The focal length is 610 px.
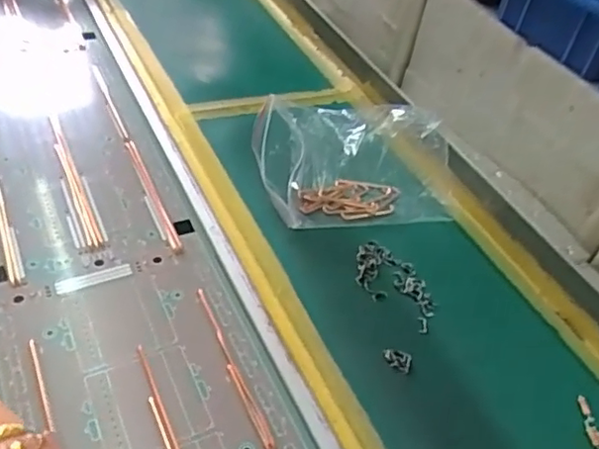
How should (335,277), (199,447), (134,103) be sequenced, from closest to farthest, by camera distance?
(199,447), (335,277), (134,103)

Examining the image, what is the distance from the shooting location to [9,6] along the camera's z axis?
2.190ft

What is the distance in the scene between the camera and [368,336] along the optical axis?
38.1 centimetres

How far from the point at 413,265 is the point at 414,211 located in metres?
0.058

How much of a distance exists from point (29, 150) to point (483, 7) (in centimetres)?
41.4

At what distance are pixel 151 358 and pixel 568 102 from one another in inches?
15.12

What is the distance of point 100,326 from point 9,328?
0.173 ft

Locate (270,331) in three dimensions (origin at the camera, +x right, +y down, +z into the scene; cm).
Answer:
(-1.8, 6.7, 38.2)

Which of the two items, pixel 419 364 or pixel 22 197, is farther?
pixel 22 197

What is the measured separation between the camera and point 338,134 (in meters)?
0.451

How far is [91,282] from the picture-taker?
40.4 cm

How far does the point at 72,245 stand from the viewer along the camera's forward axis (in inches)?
16.67

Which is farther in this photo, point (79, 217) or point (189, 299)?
point (79, 217)

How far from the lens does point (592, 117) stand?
490 mm

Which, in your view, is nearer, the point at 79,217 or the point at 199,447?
the point at 199,447

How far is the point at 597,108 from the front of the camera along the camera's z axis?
1.586 ft

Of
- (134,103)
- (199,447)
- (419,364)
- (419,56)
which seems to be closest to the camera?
(199,447)

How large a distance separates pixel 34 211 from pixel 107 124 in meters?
0.116

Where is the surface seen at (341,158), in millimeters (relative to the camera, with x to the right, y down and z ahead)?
(31, -49, 452)

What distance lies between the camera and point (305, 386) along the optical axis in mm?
355

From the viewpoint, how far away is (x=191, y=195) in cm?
46.5

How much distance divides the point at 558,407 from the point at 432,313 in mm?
92

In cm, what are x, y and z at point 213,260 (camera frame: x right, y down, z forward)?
(-6.0, 2.5, 42.5)
